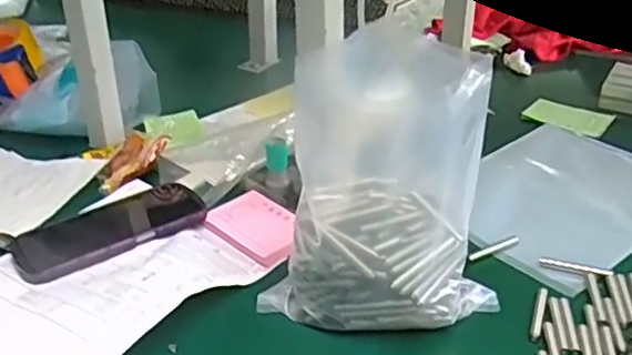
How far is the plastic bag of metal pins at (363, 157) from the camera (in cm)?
49.7
